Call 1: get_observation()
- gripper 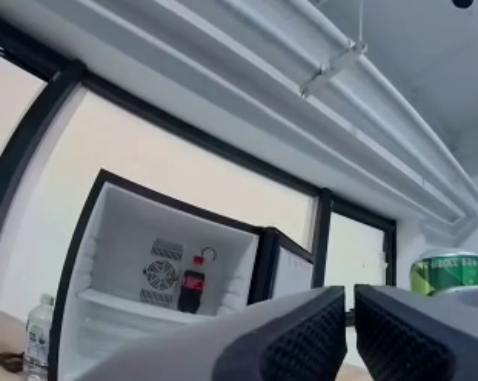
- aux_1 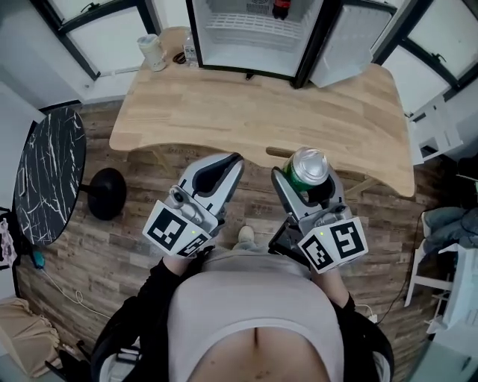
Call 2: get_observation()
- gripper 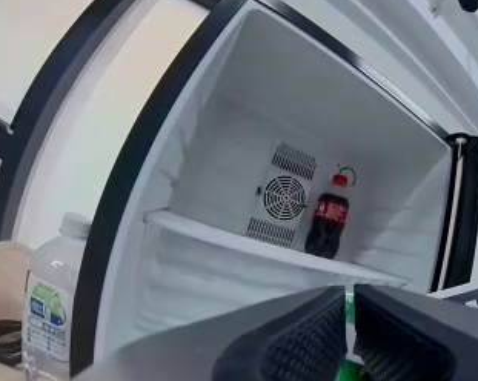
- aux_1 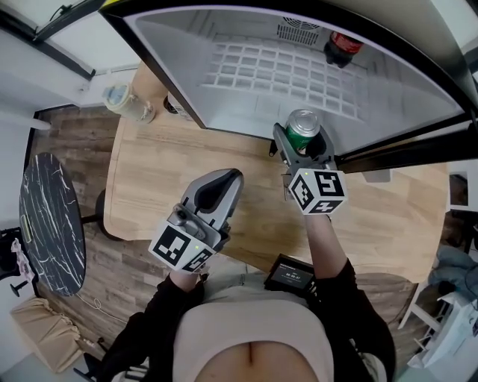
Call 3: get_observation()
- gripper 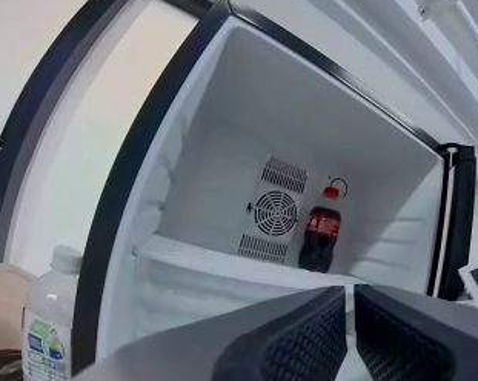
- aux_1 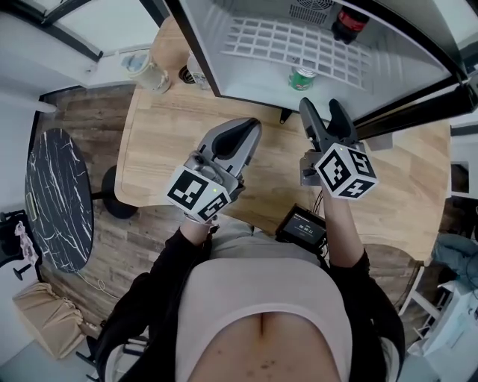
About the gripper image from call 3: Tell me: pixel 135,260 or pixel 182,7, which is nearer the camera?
Pixel 135,260

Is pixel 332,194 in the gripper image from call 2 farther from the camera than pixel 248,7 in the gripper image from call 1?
No

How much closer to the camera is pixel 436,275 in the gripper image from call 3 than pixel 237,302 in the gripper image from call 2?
16.2 centimeters

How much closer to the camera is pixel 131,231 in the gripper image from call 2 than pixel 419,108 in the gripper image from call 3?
65.4 centimeters

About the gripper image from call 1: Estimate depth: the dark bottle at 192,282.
66.9 centimeters

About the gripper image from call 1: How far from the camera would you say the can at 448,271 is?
11.8 centimeters

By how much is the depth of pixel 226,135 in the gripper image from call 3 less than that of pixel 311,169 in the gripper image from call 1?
97.2 centimeters

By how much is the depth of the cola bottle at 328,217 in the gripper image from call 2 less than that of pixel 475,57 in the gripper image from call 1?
80.6 centimeters

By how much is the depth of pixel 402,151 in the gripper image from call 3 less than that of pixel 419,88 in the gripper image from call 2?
46.0 centimeters

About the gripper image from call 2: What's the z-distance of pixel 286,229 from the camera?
41.2 centimeters

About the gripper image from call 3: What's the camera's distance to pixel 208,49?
20.1 centimeters

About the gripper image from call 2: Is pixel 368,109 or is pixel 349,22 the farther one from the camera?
Pixel 349,22

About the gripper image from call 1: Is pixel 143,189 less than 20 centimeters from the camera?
No

